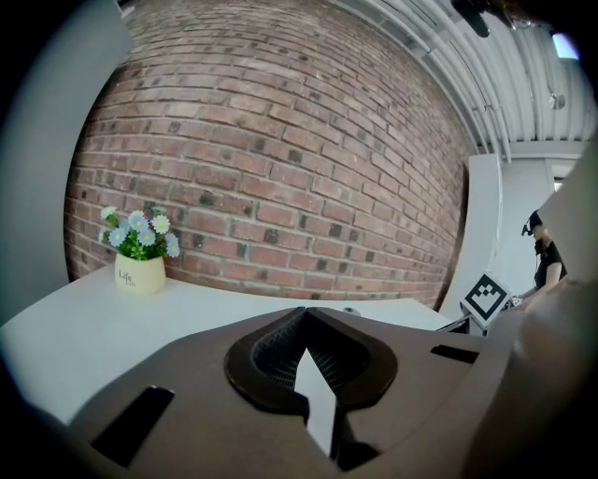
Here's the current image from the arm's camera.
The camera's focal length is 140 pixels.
Of the spot at x=272, y=260 and the spot at x=180, y=297, the camera is farther from the spot at x=272, y=260.
From the viewpoint of this photo, the spot at x=289, y=162 is 36.0 centimetres away.
Judging by eye, the spot at x=278, y=303 is 36.6 centimetres from the camera.
Between the spot at x=353, y=289 and the spot at x=191, y=137, the lens is nearest to the spot at x=191, y=137.
The camera depth at the spot at x=290, y=301 is 38.9 centimetres.
